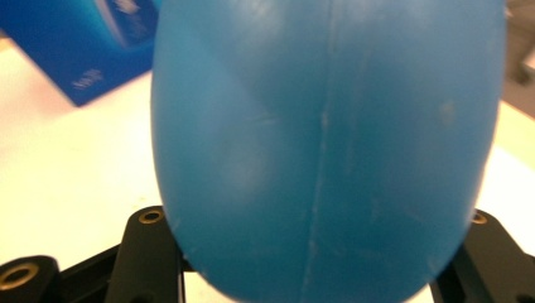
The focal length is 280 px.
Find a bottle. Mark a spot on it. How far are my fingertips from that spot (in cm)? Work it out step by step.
Where the fingertips would meet: pixel (288, 167), depth ≈ 11.2 cm
Bottle: pixel (322, 145), depth ≈ 5.1 cm
Ahead = object depth - fingertip depth = 5.1 - 11.2 = -6.1 cm
Right of the fingertips ≈ 0.1 cm
Down from the fingertips ≈ -0.8 cm
Total distance = √(ahead² + right² + down²) = √((-6.1)² + 0.1² + (-0.8)²) = 6.2 cm
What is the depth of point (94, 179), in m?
0.317
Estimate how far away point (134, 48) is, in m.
0.361
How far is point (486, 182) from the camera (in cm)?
28.0
